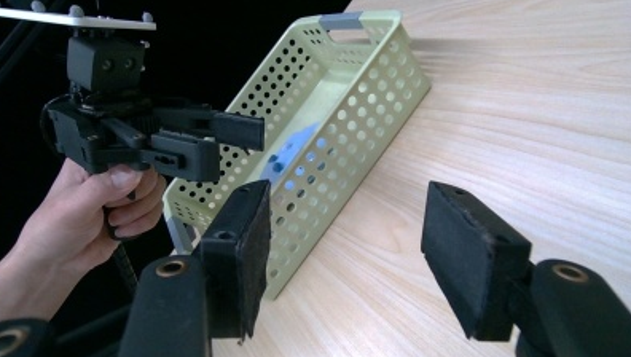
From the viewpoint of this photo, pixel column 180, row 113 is 10.4 in away.
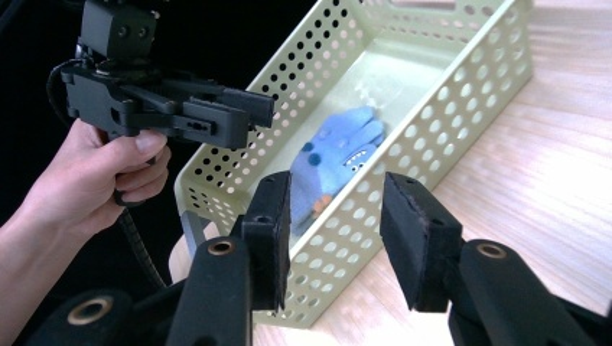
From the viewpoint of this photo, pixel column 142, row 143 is 8.7 in away.
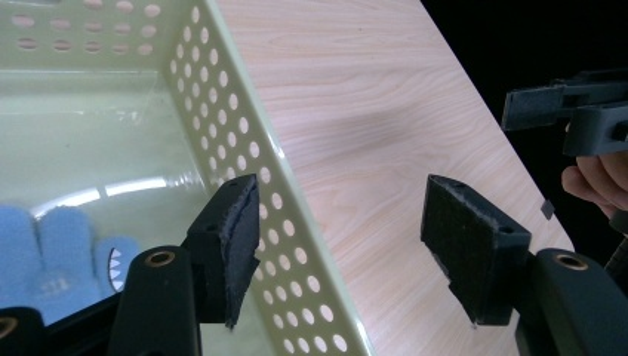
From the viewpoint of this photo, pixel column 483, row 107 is 21.8 in away.
